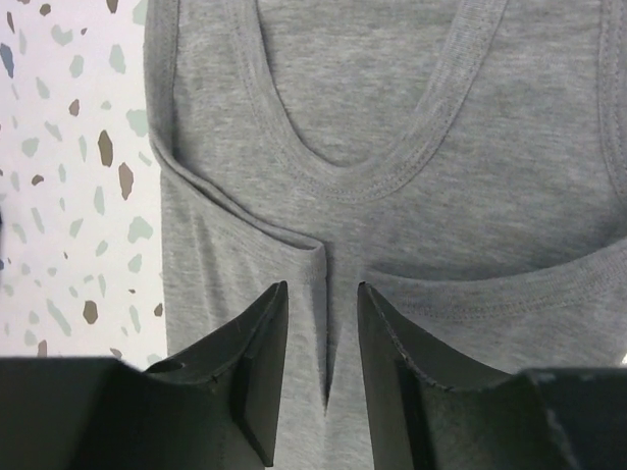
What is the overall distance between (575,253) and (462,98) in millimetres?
68

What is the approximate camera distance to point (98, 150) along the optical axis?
0.239 metres

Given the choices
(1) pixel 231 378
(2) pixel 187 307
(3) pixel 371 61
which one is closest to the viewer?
(1) pixel 231 378

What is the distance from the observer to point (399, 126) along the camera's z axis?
15.7 cm

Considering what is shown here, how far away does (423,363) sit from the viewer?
75 mm

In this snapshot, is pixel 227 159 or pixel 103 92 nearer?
pixel 227 159

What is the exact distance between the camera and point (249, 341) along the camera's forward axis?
0.089 metres

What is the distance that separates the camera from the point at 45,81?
0.251 m

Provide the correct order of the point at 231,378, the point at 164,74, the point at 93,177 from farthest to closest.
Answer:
the point at 93,177 → the point at 164,74 → the point at 231,378

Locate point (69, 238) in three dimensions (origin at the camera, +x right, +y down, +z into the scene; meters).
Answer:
(-0.161, 0.002, 0.267)

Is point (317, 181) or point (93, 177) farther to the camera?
point (93, 177)

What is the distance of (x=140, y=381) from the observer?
0.040 m

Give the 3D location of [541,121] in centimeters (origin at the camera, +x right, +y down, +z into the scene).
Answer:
(7.8, -3.9, 13.5)

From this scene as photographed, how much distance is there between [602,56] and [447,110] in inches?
1.93

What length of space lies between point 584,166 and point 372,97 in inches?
3.14

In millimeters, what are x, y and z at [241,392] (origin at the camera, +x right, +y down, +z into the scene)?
(-13, 28, 70)

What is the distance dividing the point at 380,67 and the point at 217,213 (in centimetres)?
10.3

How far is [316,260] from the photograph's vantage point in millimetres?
175

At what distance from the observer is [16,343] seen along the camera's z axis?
32.5cm

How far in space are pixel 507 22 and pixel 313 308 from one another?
13.1 cm

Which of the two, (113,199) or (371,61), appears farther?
(113,199)

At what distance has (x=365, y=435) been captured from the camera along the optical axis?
0.617 ft
